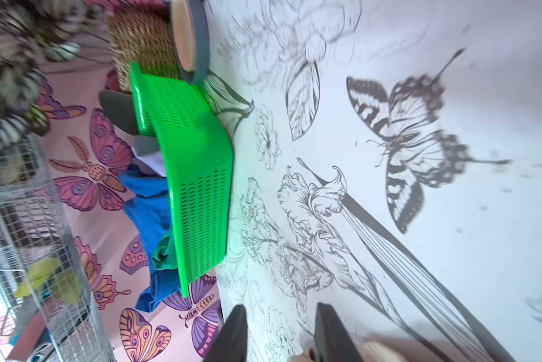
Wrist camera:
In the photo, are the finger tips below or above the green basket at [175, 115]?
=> In the photo, the finger tips are below the green basket at [175, 115].
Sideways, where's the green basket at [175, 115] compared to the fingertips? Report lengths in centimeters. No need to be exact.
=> Roughly 15 centimeters left.
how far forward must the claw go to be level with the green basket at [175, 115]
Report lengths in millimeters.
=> Still 269 millimeters.
